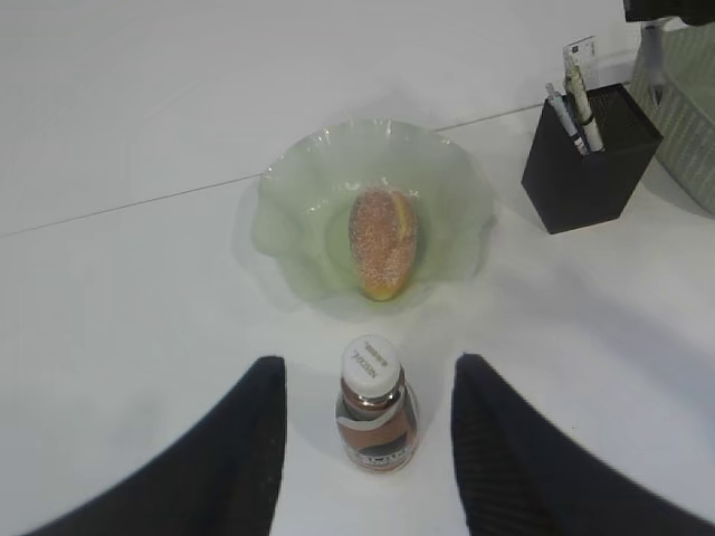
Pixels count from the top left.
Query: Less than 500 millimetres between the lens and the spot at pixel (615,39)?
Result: Nope.
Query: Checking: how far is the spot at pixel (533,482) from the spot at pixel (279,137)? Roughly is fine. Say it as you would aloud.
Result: Five hundred ninety millimetres.
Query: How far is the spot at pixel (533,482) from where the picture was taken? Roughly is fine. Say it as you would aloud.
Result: Seventy-two millimetres.
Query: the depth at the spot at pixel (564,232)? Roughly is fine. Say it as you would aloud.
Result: Five hundred thirty-five millimetres.
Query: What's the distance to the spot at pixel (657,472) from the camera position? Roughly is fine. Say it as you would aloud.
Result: Four hundred eleven millimetres.
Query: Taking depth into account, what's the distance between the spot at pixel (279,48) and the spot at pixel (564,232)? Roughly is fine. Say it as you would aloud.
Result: Four hundred twenty-nine millimetres.
